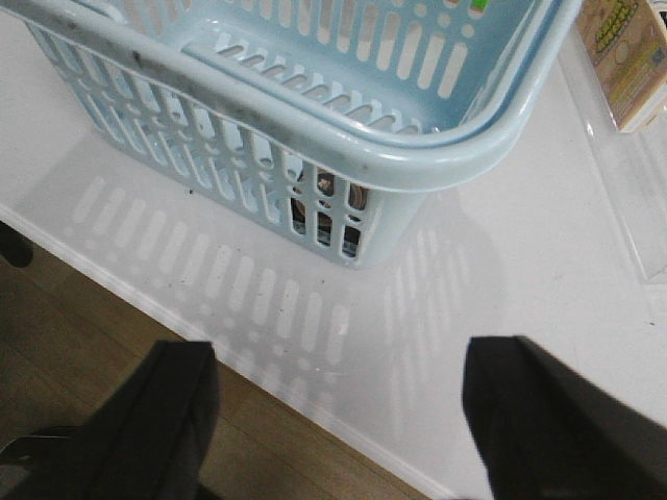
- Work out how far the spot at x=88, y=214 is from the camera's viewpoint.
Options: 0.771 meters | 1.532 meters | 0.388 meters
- 0.388 meters
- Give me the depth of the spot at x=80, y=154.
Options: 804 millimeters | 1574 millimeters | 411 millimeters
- 411 millimeters
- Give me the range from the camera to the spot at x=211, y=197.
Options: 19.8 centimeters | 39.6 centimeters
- 39.6 centimeters
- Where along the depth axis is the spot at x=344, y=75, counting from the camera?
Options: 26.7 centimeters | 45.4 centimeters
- 45.4 centimeters
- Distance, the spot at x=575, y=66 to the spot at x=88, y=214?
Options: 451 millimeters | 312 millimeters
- 451 millimeters
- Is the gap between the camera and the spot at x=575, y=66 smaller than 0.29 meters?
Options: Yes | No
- No
